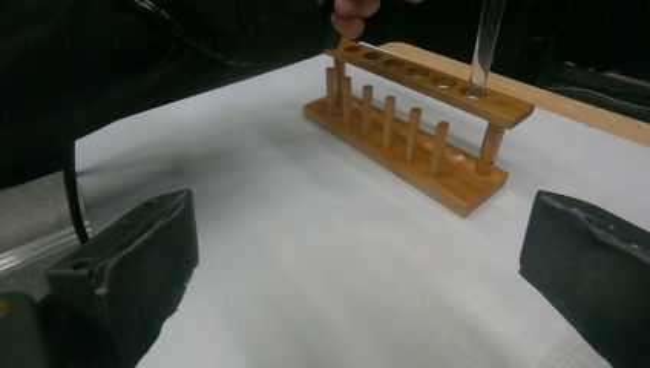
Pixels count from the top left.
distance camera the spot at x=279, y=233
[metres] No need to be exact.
Around 0.29 metres.

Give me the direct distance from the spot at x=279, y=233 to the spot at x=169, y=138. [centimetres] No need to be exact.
I'd say 22 centimetres.

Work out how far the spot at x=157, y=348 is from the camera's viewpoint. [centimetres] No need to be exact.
Looks like 22 centimetres.

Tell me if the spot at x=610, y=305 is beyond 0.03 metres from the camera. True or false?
True

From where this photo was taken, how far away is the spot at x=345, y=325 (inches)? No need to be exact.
The depth is 9 inches.

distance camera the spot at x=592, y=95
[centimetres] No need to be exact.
Roughly 160 centimetres from the viewpoint.

